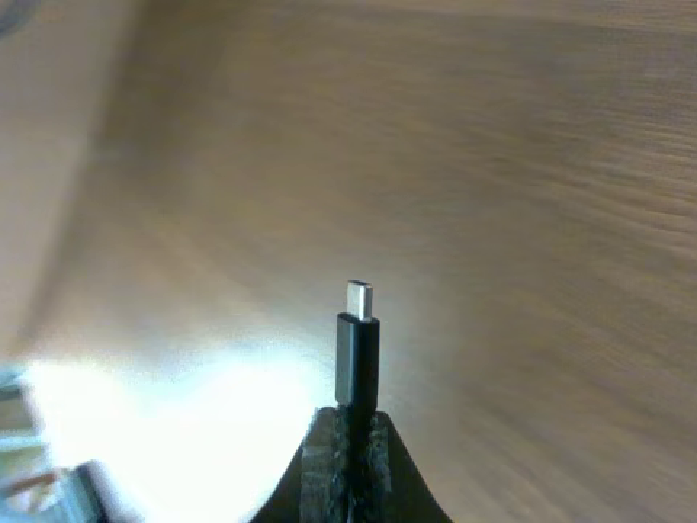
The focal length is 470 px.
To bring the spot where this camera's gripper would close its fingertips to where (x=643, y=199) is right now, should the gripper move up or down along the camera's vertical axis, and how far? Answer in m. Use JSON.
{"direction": "up", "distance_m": 0.066}

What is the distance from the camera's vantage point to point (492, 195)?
29.4 centimetres

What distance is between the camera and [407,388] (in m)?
0.309

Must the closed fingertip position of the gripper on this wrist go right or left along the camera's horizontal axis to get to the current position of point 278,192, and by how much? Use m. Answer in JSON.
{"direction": "left", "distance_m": 0.066}

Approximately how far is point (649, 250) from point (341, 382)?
0.210 m

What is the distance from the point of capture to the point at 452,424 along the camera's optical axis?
0.284 meters

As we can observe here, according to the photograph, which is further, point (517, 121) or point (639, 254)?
point (517, 121)

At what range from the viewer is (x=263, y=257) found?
1.410ft

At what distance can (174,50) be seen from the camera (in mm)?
626

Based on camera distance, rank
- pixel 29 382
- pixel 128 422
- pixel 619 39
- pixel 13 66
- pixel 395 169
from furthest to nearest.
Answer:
pixel 29 382 → pixel 13 66 → pixel 128 422 → pixel 395 169 → pixel 619 39

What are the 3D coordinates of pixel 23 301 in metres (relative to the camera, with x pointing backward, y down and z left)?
(-0.790, 0.066, 0.538)

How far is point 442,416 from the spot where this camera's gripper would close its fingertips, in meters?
0.212

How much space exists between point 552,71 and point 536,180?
0.069 meters

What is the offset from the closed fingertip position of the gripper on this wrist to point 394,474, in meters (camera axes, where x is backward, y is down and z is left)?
(0.029, -0.005, -0.004)

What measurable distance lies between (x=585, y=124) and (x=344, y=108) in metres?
0.197

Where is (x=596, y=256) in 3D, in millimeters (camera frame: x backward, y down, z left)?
(-248, -3, -133)

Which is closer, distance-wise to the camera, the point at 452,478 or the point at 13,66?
the point at 452,478

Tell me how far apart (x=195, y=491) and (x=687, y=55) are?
19.28 inches

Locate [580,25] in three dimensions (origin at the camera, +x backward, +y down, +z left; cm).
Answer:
(-27.5, -14.1, -13.9)

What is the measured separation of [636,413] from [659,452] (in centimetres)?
1.9

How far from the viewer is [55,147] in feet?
2.443

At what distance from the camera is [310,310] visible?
37.9 cm

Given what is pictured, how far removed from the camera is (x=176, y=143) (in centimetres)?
57.6

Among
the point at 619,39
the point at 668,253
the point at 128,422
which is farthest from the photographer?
the point at 128,422

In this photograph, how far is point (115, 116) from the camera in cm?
71.8

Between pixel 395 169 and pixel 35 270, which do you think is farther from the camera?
pixel 35 270

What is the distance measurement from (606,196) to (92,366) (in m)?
0.620
